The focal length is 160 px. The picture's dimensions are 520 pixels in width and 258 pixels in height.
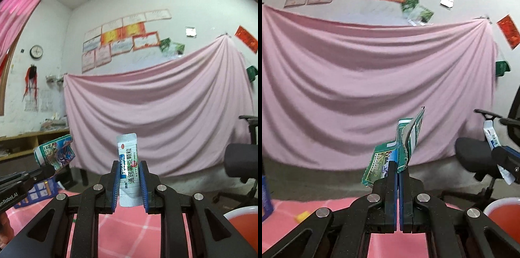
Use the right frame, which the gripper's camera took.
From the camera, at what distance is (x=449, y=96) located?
3.398ft

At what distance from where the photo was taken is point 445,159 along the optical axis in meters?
1.182

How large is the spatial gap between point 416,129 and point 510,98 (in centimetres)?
154.1

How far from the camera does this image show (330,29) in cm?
81.9

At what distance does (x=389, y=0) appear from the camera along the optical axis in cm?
88.2

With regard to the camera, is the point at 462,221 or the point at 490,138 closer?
the point at 462,221

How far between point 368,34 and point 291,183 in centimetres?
120.1

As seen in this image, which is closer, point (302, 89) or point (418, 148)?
point (302, 89)

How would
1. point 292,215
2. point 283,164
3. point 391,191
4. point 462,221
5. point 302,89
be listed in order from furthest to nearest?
point 283,164, point 302,89, point 292,215, point 391,191, point 462,221

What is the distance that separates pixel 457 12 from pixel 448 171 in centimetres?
128.9

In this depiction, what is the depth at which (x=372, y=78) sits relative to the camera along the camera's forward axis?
0.945 meters

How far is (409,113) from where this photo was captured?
1.018m

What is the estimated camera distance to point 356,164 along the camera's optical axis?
995mm

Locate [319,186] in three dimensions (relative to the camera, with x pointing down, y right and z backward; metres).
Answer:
(0.431, -0.542, -1.082)

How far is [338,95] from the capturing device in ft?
2.947

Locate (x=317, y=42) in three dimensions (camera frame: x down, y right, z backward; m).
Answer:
(-0.525, -0.454, -0.818)

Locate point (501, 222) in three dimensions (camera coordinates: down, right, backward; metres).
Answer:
(0.282, 0.324, -0.341)

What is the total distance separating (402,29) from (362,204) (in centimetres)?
107.1

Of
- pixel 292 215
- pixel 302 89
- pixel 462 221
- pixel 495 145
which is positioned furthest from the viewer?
pixel 302 89

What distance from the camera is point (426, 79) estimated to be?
0.983 metres

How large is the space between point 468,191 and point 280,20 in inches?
75.49

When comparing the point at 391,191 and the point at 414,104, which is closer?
the point at 391,191

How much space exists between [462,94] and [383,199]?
1.125 metres
